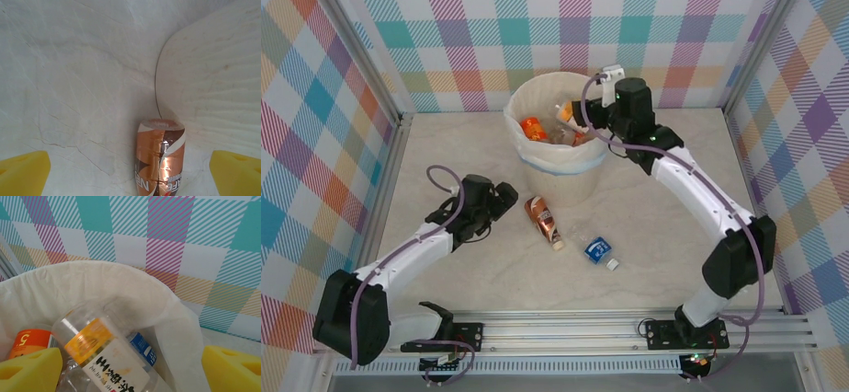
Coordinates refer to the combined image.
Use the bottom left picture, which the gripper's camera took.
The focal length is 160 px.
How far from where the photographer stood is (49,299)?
256mm

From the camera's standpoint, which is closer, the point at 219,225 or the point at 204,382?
the point at 204,382

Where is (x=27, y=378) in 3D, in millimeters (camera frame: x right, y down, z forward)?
(-41, 34, 64)

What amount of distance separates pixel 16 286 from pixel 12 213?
0.401 metres

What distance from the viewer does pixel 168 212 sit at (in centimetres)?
32.3

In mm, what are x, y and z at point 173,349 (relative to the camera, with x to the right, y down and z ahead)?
(43, 53, 153)

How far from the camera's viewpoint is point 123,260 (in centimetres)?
44.6

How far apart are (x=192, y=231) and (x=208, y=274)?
115 mm

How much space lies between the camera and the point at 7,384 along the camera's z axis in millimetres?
56

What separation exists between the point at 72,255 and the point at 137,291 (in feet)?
1.167

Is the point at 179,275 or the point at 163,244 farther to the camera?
the point at 179,275

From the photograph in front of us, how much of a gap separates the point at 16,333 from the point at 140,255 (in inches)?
12.29

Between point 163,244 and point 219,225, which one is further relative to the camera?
point 163,244

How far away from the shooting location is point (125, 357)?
0.554 feet

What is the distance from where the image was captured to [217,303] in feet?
1.412

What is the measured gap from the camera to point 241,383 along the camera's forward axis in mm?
63

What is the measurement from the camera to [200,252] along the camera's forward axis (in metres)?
0.355

